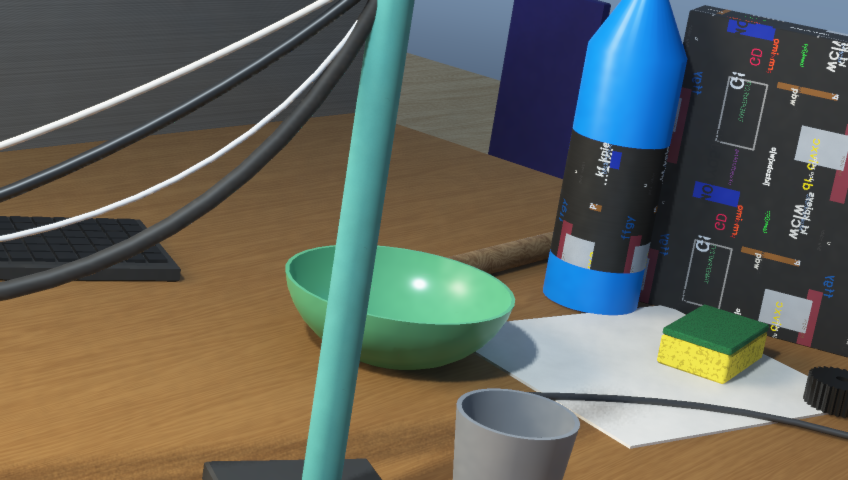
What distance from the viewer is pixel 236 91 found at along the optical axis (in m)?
1.95

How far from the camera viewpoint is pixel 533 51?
432.3 centimetres

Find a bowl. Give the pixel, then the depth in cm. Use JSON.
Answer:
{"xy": [409, 298], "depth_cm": 138.4}

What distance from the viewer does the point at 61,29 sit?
5.622 ft

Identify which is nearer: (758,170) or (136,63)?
(758,170)

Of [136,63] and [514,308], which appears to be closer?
[514,308]

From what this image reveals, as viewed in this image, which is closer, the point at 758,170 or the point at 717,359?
the point at 717,359

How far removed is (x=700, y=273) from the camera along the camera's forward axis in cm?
151.9

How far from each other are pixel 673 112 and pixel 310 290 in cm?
36.4

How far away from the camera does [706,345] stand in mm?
1360

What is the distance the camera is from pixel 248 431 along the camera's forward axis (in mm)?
1132

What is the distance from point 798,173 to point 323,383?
0.64 metres

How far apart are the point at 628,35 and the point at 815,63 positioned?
6.53 inches

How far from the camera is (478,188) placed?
1857 mm

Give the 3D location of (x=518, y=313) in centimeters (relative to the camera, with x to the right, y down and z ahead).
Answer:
(8.3, 6.5, 146.1)

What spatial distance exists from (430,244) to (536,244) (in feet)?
0.34

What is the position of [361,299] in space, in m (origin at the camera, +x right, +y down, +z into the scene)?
(-0.036, 0.034, 0.960)

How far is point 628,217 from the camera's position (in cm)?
146.2
